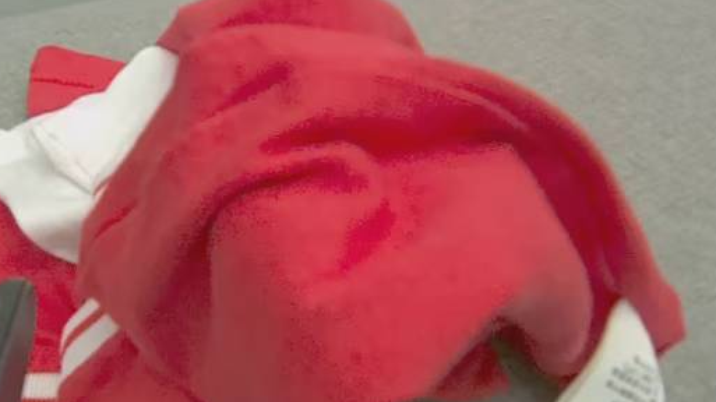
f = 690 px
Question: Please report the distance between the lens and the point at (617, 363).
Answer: 15.8 centimeters

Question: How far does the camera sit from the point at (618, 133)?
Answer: 29.9 centimeters

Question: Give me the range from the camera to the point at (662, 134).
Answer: 30.7 centimeters

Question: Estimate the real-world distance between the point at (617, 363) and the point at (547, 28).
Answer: 23.4 centimeters

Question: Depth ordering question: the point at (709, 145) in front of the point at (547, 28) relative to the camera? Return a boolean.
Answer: True

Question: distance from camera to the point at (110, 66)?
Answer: 24.9 centimeters

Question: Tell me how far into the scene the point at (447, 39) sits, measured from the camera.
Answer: 33.0 centimeters

